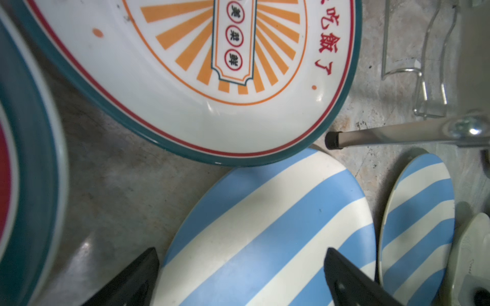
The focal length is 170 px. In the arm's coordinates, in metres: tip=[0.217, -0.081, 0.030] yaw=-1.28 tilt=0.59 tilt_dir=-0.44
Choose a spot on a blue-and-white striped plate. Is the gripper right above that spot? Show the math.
Blue-and-white striped plate: at (256, 235)
Going straight down, the gripper lands at: (226, 237)
Gap right in the picture ≈ 0.023 m
Gap up in the picture ≈ -0.004 m
Picture right, in the arm's axes = (cos(yaw), sin(yaw)) = (cos(-1.28), sin(-1.28)) = (0.287, -0.958)
Picture up, in the arm's axes = (-sin(yaw), cos(yaw)) = (0.958, 0.287)
Move = gap right * picture right + gap up * picture up = 0.023 * (0.287, -0.958) + (-0.004) * (0.958, 0.287) = (0.003, -0.023) m
Target = tip + move = (0.217, -0.081) + (0.003, -0.023) = (0.220, -0.104) m
Length of the move = sqrt(0.003^2 + (-0.023)^2) = 0.023 m
Lined up (within 0.02 m)? 0.023 >= 0.02, so no
